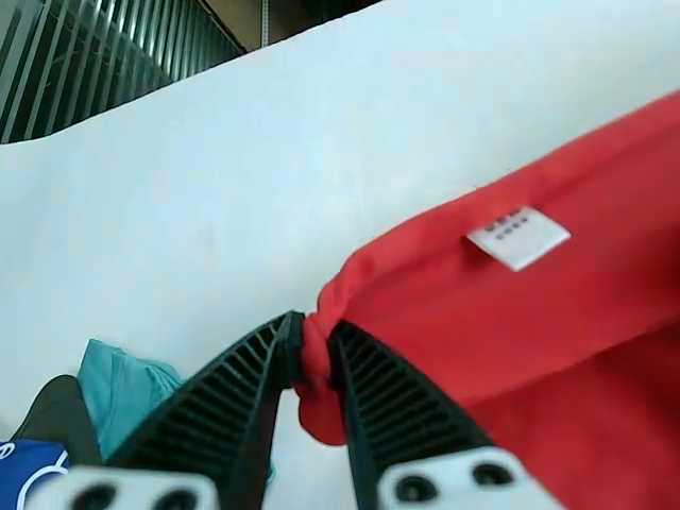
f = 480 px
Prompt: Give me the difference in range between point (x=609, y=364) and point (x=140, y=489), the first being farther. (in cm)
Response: 12.5

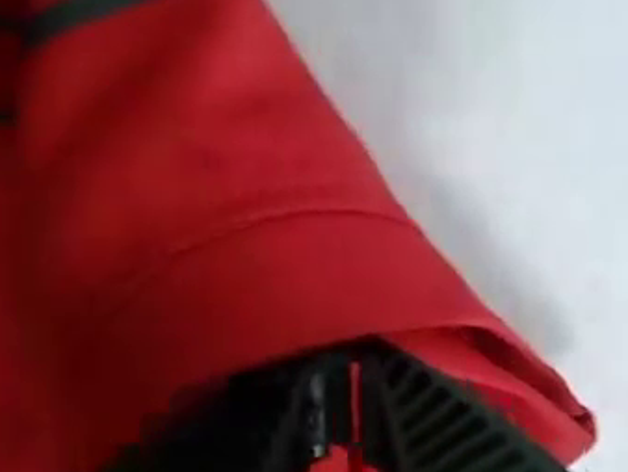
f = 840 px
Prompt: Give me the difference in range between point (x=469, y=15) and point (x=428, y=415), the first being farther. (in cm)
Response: 3.0

